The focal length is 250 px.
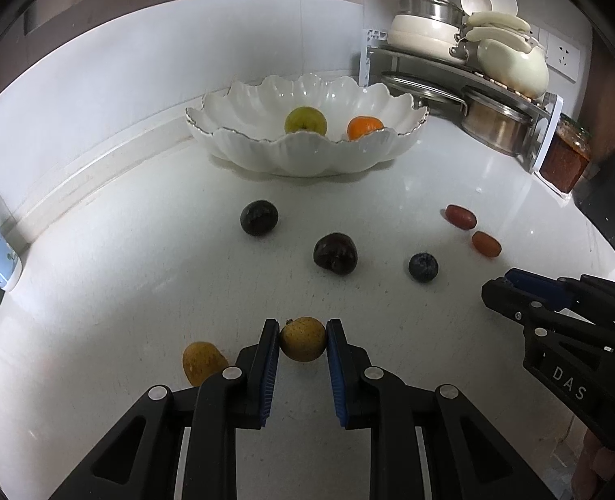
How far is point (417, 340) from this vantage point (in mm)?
135

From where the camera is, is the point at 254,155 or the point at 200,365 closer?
the point at 200,365

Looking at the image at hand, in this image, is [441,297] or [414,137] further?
[414,137]

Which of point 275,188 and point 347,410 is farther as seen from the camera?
point 275,188

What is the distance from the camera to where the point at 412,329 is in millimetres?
140

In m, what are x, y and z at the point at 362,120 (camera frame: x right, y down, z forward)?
(0.063, -0.150, 0.257)

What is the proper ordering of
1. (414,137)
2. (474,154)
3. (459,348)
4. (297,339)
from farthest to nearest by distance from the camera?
(474,154)
(414,137)
(459,348)
(297,339)

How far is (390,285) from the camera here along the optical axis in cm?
16.2

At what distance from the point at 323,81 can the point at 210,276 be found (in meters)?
0.360

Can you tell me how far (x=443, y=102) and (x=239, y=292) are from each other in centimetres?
50.1

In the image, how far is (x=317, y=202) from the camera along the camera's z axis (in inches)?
8.69

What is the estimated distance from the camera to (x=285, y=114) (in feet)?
1.117

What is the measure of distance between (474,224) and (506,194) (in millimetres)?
131

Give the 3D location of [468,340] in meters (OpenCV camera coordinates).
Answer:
(0.107, 0.058, 0.132)

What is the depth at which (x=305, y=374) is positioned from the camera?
0.409 feet

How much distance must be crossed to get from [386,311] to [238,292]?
9.8cm

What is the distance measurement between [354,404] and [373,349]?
0.077m

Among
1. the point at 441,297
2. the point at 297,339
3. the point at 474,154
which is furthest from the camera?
the point at 474,154

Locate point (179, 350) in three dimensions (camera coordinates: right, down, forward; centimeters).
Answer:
(-7.9, 6.2, 13.1)

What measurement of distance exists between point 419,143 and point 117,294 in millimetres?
408

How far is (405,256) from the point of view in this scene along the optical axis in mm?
179

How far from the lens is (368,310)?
0.151 metres

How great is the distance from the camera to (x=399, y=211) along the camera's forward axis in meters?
0.213
